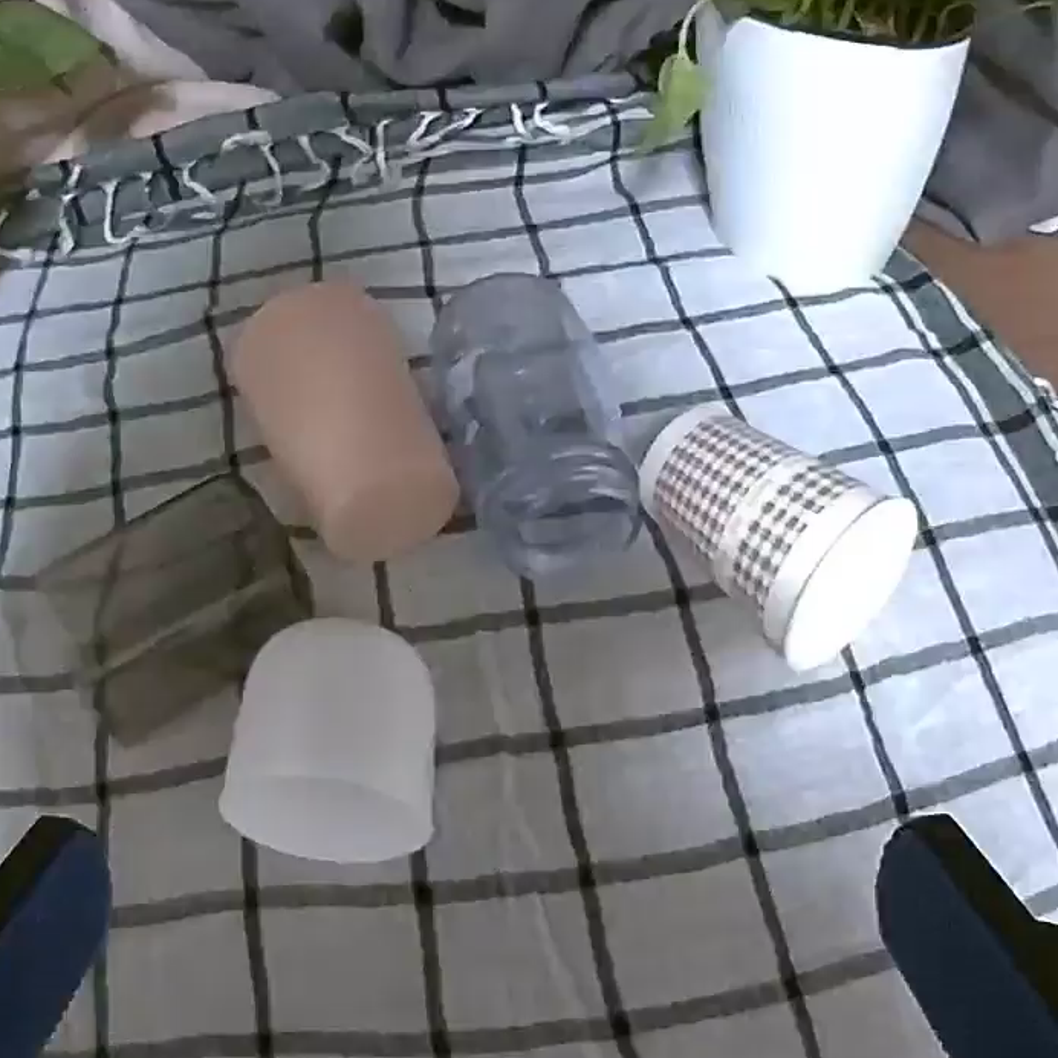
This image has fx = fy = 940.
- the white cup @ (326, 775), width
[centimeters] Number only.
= 6.4
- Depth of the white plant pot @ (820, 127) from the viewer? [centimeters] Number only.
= 38.6
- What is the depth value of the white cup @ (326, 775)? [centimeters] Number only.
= 26.7
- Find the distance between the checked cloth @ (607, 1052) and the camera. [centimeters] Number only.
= 26.5
